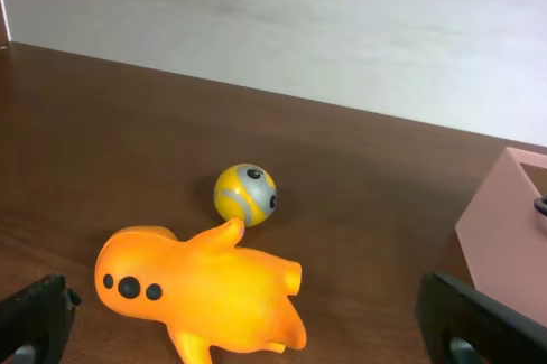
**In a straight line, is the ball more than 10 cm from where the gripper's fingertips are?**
yes

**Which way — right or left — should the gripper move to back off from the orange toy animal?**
right

